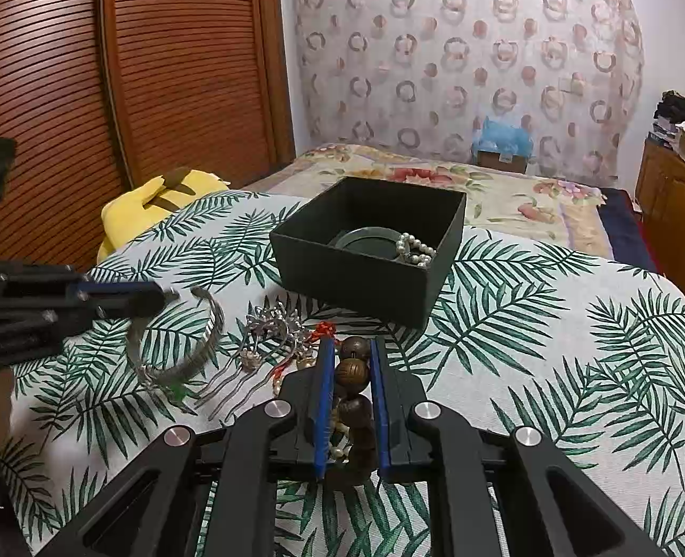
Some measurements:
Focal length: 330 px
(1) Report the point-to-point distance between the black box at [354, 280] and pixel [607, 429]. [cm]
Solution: 20.5 centimeters
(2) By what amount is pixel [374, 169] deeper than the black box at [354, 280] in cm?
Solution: 108.1 centimeters
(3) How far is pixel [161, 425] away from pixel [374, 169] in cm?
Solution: 128.6 centimeters
